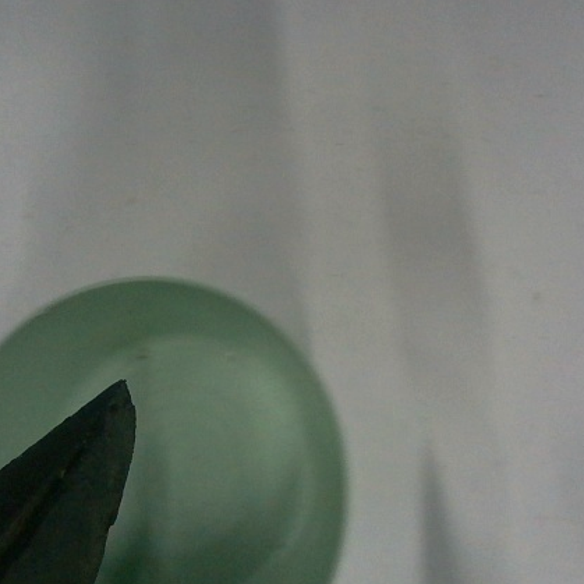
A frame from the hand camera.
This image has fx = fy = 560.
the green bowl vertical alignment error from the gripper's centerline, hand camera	down 94 millimeters
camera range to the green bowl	189 millimeters
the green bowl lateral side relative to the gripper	left
